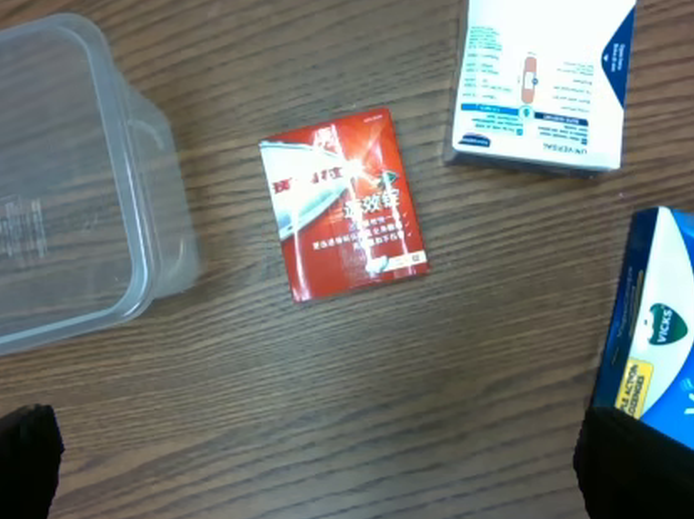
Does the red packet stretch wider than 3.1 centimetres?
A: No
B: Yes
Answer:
B
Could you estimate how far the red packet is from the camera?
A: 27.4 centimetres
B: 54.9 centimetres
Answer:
A
